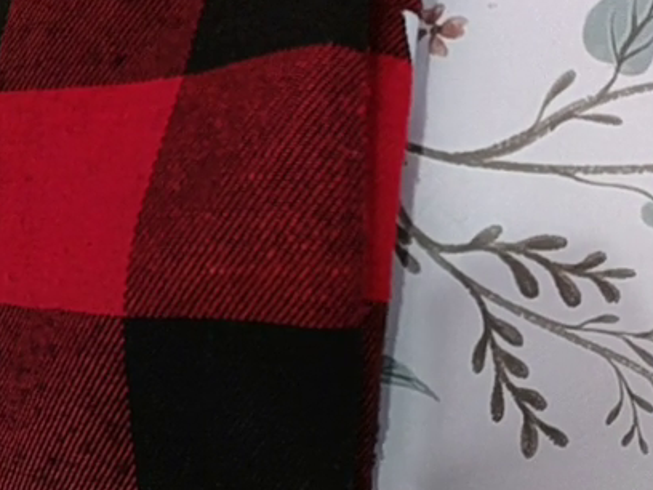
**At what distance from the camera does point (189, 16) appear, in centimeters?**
9.1 centimeters.

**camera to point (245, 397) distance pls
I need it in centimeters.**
8.6 centimeters.

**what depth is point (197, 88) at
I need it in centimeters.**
9.0 centimeters.

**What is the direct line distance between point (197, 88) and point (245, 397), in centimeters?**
5.3 centimeters.

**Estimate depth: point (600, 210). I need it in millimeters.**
85 millimeters.

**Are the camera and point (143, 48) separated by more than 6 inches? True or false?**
False.

